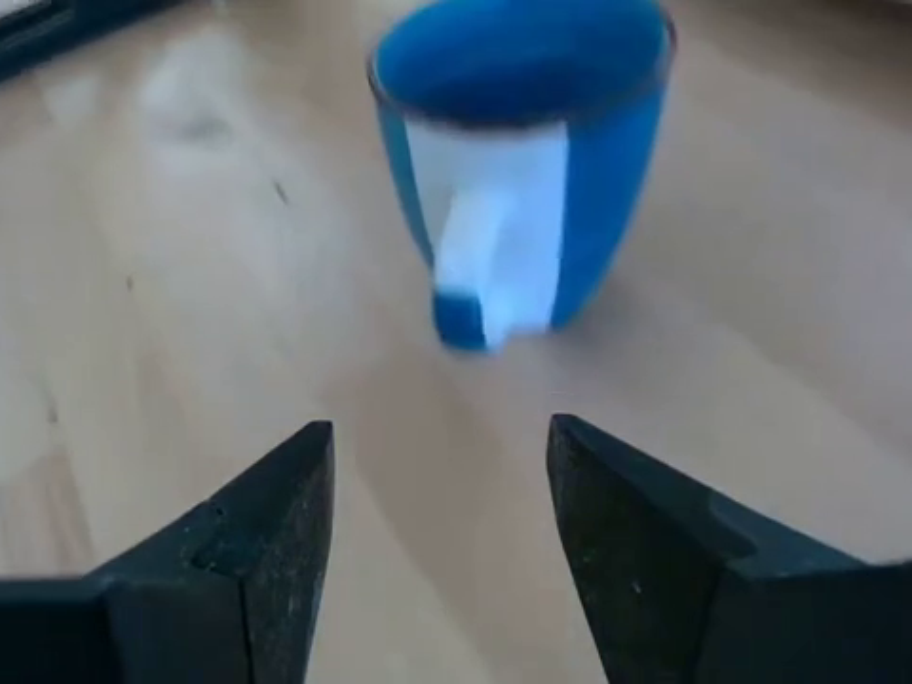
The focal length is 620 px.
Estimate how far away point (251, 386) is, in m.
0.251
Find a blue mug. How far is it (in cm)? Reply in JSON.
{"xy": [519, 82], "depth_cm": 21.1}
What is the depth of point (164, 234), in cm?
32.0
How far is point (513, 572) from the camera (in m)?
0.189
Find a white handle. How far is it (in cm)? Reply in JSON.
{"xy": [485, 202], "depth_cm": 17.4}
